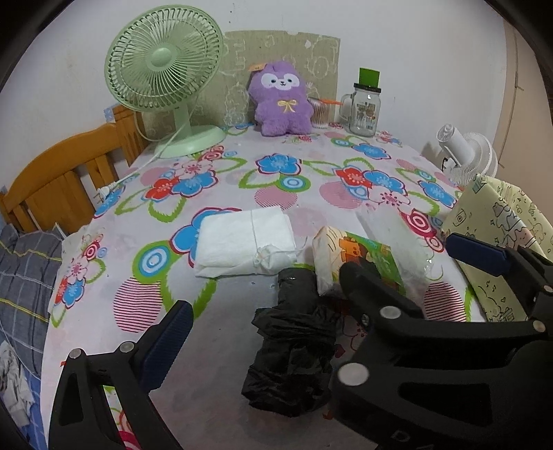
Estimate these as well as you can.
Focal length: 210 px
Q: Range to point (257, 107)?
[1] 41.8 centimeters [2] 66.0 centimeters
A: 1
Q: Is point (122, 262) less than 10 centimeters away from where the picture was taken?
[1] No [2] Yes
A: 1
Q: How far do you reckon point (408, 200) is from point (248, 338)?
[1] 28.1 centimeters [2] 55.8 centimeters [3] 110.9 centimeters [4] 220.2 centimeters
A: 1
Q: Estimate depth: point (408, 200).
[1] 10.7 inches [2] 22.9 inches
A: 1
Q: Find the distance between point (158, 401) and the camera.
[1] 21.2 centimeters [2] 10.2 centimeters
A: 2
